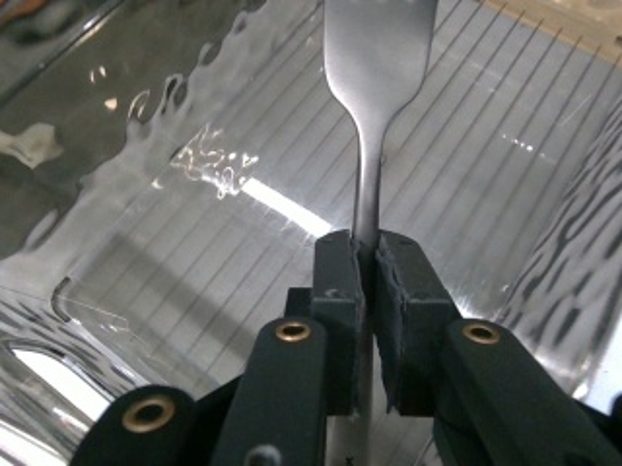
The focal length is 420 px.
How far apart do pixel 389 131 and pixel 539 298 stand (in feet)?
0.31

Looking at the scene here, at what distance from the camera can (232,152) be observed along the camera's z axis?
18.9 centimetres

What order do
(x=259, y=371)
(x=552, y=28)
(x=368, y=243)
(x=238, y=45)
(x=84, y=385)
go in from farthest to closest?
(x=552, y=28) > (x=238, y=45) > (x=84, y=385) > (x=368, y=243) > (x=259, y=371)

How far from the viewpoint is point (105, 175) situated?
6.31 inches

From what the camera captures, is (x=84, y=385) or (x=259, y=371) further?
(x=84, y=385)

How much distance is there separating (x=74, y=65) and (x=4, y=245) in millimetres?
64

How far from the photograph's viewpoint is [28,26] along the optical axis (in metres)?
0.13

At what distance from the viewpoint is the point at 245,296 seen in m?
0.17

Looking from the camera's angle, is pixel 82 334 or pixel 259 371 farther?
pixel 82 334

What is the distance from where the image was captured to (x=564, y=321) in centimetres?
10.7

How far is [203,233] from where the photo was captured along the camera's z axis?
6.96 inches

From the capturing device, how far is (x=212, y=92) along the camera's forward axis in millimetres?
186

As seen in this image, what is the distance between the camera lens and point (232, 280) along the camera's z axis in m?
0.17

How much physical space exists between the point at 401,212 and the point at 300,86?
78 mm

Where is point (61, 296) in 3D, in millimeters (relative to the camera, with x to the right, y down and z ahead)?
(-100, 25, 171)

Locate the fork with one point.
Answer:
(380, 59)

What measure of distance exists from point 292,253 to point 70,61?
0.323ft

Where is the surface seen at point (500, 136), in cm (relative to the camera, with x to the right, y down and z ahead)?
(8.6, -4.4, 18.8)
